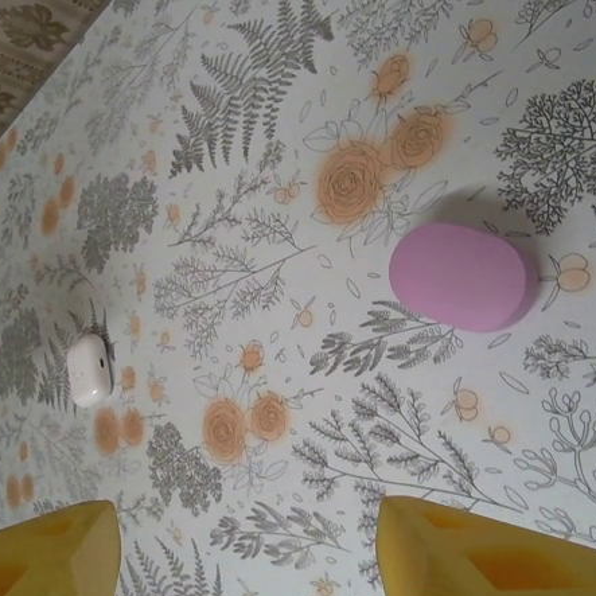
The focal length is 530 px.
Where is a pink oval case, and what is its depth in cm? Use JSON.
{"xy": [463, 276], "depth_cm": 21.2}
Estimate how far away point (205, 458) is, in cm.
35.6
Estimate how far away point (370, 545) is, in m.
0.264
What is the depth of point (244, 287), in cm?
33.7
